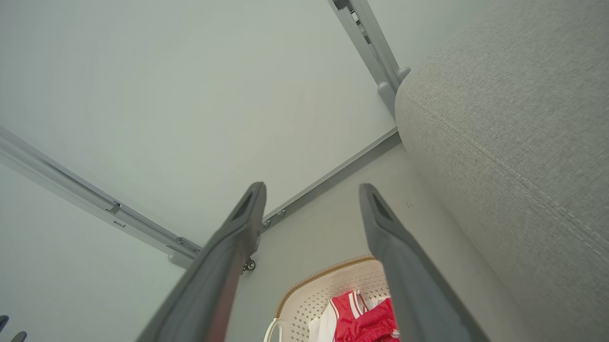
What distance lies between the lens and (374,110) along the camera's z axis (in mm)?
733

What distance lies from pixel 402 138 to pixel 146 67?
67.1 centimetres

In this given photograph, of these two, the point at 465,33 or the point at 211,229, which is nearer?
the point at 465,33

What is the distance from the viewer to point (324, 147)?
786mm

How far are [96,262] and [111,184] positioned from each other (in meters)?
0.27

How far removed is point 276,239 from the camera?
0.92 m

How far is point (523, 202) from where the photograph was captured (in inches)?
7.68

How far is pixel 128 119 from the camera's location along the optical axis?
2.221 ft

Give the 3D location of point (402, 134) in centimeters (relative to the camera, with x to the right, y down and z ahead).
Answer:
(18.6, -6.7, 44.4)

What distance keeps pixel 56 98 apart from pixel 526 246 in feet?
3.37

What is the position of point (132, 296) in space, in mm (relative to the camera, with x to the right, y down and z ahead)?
(-511, 376, 669)

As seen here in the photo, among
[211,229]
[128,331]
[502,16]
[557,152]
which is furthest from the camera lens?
[211,229]

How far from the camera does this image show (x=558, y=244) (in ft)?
0.55

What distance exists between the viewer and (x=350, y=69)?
0.66m

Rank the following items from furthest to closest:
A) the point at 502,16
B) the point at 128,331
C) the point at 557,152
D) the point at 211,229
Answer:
the point at 211,229, the point at 128,331, the point at 502,16, the point at 557,152

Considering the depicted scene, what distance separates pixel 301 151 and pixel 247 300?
1.786 feet

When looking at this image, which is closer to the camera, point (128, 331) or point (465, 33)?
point (465, 33)

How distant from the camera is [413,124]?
0.38 m

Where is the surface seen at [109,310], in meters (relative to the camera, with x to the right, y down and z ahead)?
(-0.530, 0.384, 0.603)

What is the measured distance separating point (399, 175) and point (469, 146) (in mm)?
482

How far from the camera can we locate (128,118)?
674 millimetres

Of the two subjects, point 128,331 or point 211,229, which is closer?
point 128,331

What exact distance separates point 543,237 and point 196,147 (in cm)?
79.1
